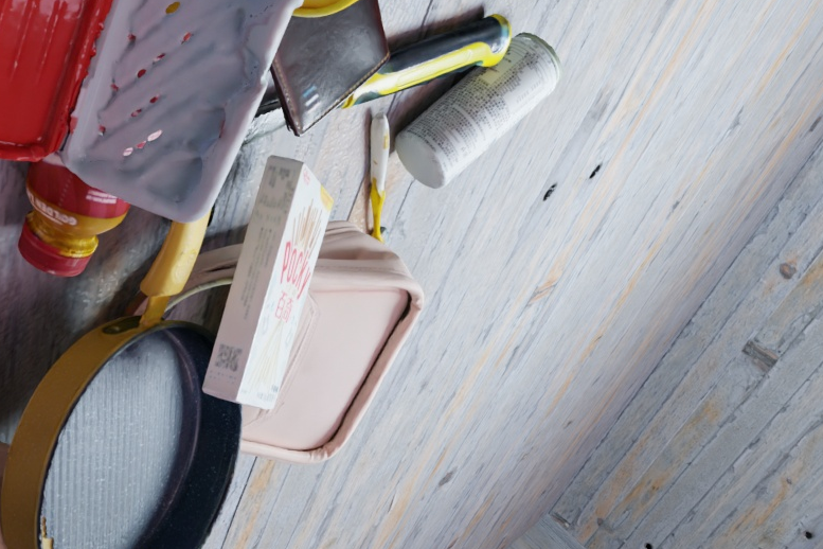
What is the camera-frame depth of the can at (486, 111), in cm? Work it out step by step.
Edge pixels: (407, 171), (551, 46)
Physical size parallel to the image plane ≈ 15.8 cm
Size in pixels = √((551 - 407)² + (171 - 46)²) = 191 px
Focal length ≈ 970 px
Distance = focal length · physical size / size in pixels = 970 · 15.8 / 191 = 80.2 cm
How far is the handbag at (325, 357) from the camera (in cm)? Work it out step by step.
Edge pixels: (330, 222), (328, 457)
Physical size parallel to the image plane ≈ 18.1 cm
Size in pixels = √((330 - 328)² + (457 - 222)²) = 235 px
Distance = focal length · physical size / size in pixels = 970 · 18.1 / 235 = 74.7 cm
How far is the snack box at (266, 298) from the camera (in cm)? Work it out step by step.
Edge pixels: (302, 162), (234, 404)
Physical size parallel to the image plane ≈ 16.5 cm
Size in pixels = √((302 - 234)² + (404 - 162)²) = 251 px
Distance = focal length · physical size / size in pixels = 970 · 16.5 / 251 = 63.8 cm
